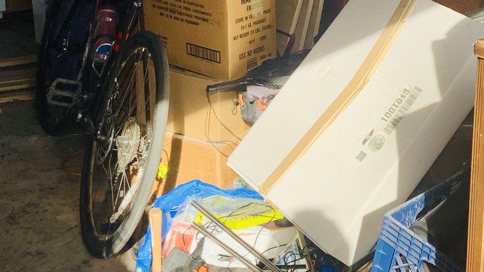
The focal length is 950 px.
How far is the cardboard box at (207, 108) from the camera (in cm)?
335.0
